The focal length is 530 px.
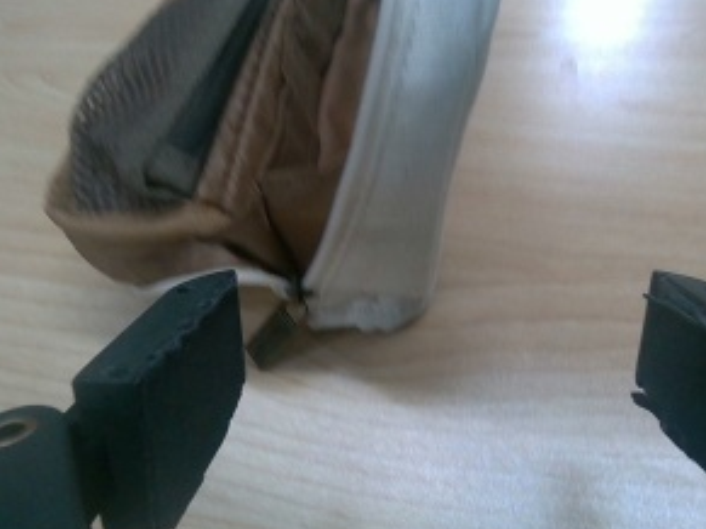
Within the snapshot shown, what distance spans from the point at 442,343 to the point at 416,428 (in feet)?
0.089

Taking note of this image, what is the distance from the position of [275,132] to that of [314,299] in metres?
0.049

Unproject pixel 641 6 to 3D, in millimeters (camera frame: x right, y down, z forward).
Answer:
(142, -128, 248)

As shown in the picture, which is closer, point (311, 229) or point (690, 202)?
point (311, 229)

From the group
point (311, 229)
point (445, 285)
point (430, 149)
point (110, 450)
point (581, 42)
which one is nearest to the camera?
point (110, 450)

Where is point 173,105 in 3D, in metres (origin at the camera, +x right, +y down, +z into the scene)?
(-0.049, -0.043, 0.148)

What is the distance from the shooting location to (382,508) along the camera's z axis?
0.133 meters

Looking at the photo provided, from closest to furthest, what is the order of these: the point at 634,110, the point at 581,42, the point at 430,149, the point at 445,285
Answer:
the point at 430,149, the point at 445,285, the point at 634,110, the point at 581,42

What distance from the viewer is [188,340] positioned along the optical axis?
0.250ft

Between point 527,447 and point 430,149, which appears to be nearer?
point 430,149

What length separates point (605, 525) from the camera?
12.1cm

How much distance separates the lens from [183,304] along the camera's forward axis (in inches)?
3.37

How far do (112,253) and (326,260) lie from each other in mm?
59

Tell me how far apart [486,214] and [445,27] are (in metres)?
0.100

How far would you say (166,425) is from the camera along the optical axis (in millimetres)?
70

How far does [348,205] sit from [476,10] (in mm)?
45

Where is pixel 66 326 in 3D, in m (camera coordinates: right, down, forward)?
(-0.096, 0.021, 0.186)

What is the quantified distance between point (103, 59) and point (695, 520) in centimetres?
33.0

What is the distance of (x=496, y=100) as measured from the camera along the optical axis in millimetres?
221

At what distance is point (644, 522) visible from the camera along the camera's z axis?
11.9 centimetres

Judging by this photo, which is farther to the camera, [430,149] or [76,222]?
[76,222]

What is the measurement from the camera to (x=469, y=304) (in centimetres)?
16.3

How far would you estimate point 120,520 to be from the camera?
0.218 feet
